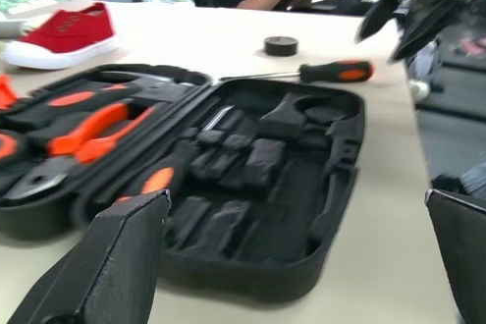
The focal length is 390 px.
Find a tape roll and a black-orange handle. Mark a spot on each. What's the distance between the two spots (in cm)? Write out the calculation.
Tape roll: at (275, 45), depth ≈ 52.3 cm
Black-orange handle: at (345, 70), depth ≈ 43.8 cm
Gap in the image plane ≈ 9.7 cm
Depth gap = 52.3 - 43.8 = 8.5 cm
Straight-line distance = √(gap in the image plane² + depth gap²) = √(9.7² + 8.5²) = 12.9 cm
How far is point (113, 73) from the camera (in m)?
0.393
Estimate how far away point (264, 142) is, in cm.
28.0
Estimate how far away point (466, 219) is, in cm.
8.4
